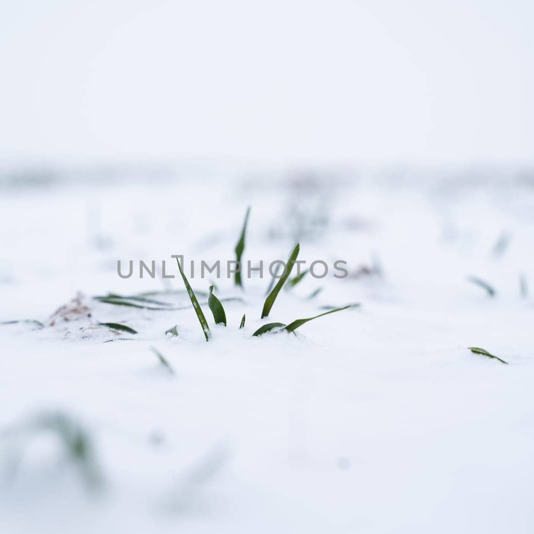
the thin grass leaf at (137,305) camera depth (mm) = 315
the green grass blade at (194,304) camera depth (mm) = 255
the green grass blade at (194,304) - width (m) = 0.004
